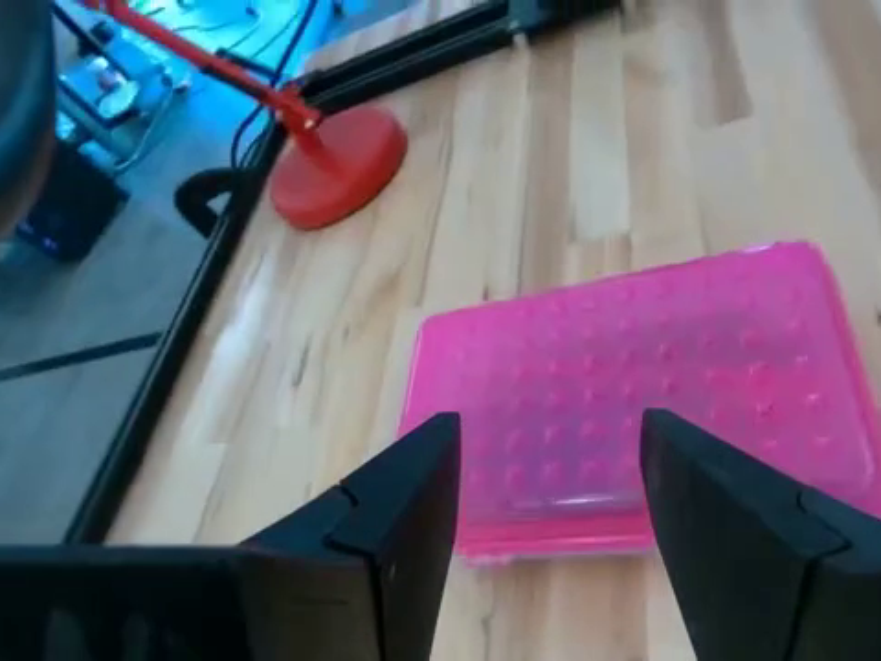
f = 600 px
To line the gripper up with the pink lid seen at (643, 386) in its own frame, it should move 50 mm right and 51 mm down.
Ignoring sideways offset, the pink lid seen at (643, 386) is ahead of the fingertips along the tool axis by 134 mm.
